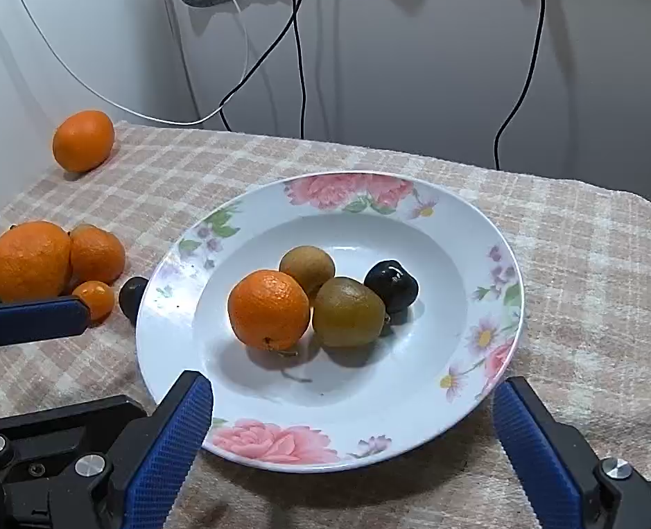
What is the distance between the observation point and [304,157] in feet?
1.147

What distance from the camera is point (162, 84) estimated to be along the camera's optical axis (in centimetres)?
57.5

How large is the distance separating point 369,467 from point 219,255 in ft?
0.458

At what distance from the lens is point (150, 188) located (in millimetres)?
350

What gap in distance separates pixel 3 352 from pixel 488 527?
0.989 feet

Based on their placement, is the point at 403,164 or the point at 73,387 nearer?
the point at 73,387

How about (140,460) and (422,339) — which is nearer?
(140,460)

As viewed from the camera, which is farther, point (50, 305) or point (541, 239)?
point (541, 239)

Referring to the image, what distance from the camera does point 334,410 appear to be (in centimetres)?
17.0

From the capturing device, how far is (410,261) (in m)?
0.226

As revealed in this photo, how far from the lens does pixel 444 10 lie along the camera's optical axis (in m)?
0.371

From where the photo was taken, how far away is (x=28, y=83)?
0.386m

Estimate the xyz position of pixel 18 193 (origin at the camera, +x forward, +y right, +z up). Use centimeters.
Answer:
(41.0, -36.9, 8.4)

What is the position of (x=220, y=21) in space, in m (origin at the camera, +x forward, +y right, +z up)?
(0.508, -0.149, 0.334)

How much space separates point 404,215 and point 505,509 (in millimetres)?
162

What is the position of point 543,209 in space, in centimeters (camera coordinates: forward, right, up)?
(26.1, 14.7, 3.8)

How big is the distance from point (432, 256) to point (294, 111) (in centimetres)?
40.7

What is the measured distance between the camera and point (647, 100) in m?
0.316

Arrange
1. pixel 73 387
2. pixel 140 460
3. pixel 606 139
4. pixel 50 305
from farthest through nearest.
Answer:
pixel 606 139
pixel 73 387
pixel 50 305
pixel 140 460

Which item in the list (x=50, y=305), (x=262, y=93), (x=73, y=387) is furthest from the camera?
(x=262, y=93)

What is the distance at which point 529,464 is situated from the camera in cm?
8.5

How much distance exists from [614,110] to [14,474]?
1.664ft

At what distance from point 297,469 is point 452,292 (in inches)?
4.49
